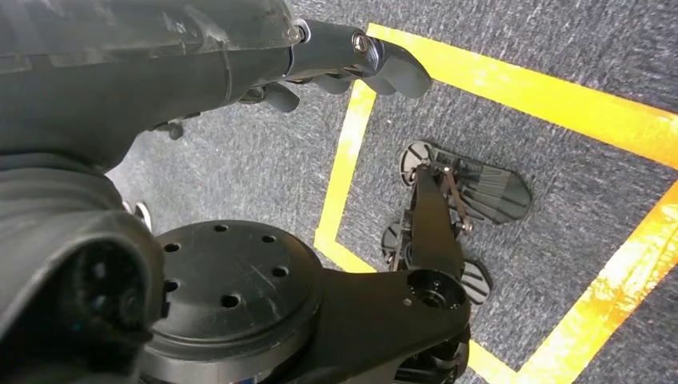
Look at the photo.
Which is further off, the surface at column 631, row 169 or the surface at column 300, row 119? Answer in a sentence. The more distant is the surface at column 300, row 119.
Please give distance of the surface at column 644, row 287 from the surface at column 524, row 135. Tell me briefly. Close to 25.0 centimeters.
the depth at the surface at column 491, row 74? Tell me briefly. 50.6 centimeters, roughly.
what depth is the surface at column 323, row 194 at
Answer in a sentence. It's roughly 81.3 centimeters from the lens.
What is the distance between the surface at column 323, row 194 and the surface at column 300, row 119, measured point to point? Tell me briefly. Estimated: 18.4 centimeters.
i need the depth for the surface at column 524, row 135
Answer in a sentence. It's 49.5 centimeters away.
